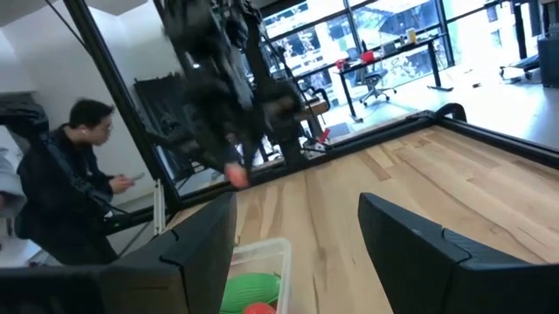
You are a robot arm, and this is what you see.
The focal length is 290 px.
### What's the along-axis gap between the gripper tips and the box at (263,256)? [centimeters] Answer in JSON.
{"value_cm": 19.4}

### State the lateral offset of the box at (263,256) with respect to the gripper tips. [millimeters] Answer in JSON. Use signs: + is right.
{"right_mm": -31}

